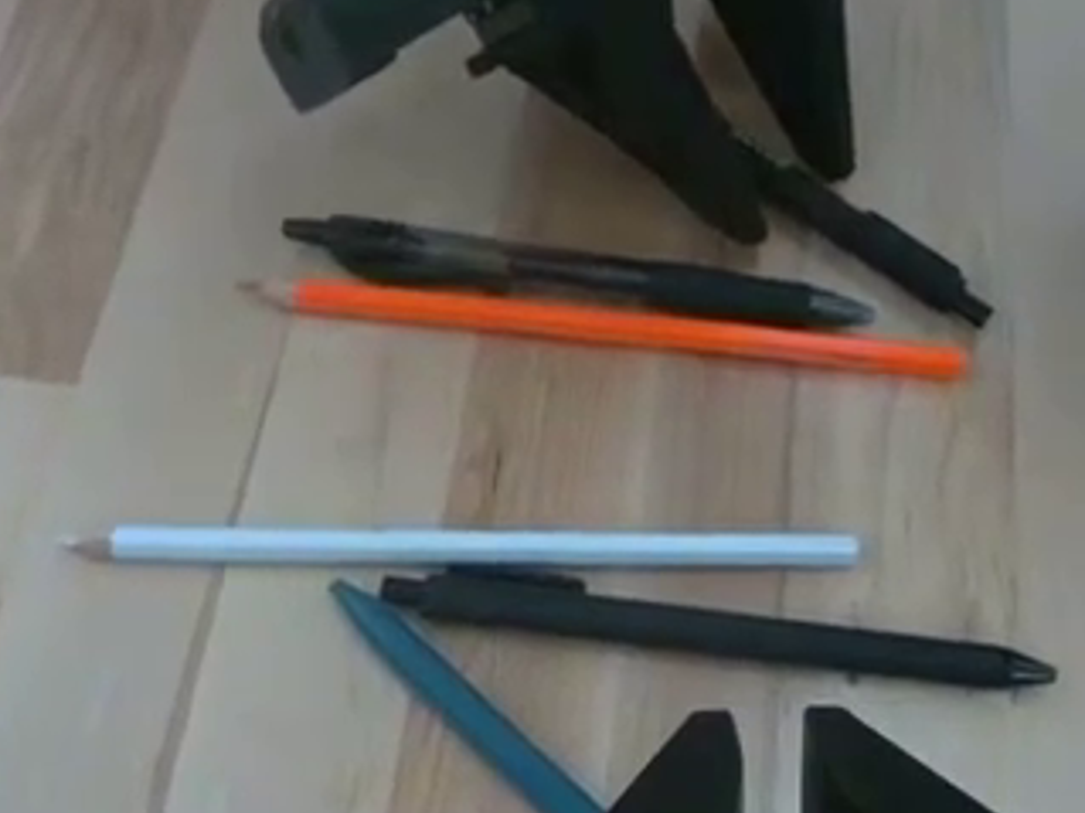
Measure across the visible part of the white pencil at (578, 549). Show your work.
Real size ~ 17.5 cm
Edges: (66, 543), (862, 553)
Size in the image = sqrt((862 - 66)**2 + (553 - 543)**2) = 796 px
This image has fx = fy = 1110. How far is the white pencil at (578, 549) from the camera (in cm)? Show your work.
Distance = focal length * real size / size in the image = 1110 * 17.5 / 796 = 24.4 cm
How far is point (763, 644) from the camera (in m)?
0.24
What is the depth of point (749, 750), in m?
0.23
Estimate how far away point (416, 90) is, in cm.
29.0
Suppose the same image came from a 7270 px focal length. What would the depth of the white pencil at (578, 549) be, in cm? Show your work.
Distance = focal length * real size / size in the image = 7270 * 17.5 / 796 = 159.8 cm
